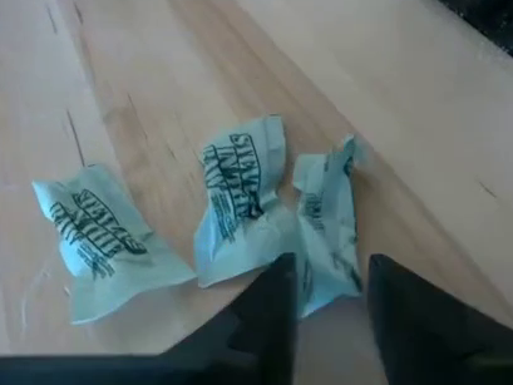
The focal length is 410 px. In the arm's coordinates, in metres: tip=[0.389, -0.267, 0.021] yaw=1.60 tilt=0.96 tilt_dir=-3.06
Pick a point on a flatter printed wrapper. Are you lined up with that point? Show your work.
Flatter printed wrapper: pixel (122, 261)
Where the gripper would land, going straight down: (334, 271)
Offset right in the picture ≈ -0.058 m
Offset up in the picture ≈ 0.003 m
Picture right, in the arm's axes = (cos(yaw), sin(yaw)) = (cos(1.60), sin(1.60)) = (-0.029, 1.000)
Picture up, in the arm's axes = (-sin(yaw), cos(yaw)) = (-1.000, -0.029)
Move = offset right × picture right + offset up × picture up = -0.058 × (-0.029, 1.000) + 0.003 × (-1.000, -0.029) = (-0.001, -0.058) m
New position = tip + move = (0.389, -0.267) + (-0.001, -0.058) = (0.388, -0.325) m
Distance to move = √((-0.001)² + (-0.058)²) = 0.058 m
Lined up (within 0.02 m)? 0.058 ≥ 0.02, so no
